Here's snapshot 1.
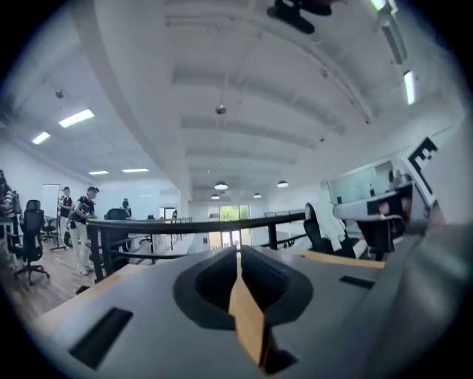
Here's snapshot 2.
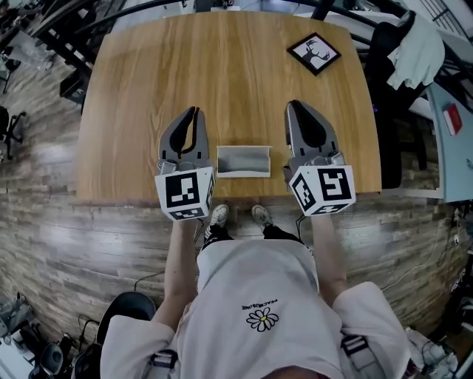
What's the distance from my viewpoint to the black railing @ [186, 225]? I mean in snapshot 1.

Relative to the camera, the black railing @ [186, 225] sits at a depth of 0.73 m.

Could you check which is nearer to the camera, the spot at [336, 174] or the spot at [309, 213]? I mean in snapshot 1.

The nearer to the camera, of the spot at [336, 174] and the spot at [309, 213], is the spot at [309, 213].

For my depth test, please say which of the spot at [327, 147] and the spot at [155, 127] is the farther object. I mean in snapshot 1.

Ranking the spot at [327, 147] and the spot at [155, 127] by depth, the farther comes out as the spot at [327, 147].

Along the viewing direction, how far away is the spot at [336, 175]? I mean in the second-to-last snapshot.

The camera's distance to the spot at [336, 175] comes out to 3.56 m.

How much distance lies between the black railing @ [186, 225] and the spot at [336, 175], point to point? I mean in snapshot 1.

As the crow flies, the black railing @ [186, 225] to the spot at [336, 175] is 5.29 m.

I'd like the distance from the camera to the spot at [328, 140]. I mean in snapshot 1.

The estimated depth of the spot at [328, 140] from the camera is 3.64 m.

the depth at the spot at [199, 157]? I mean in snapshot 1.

From the lens, the spot at [199, 157] is about 4.60 m away.

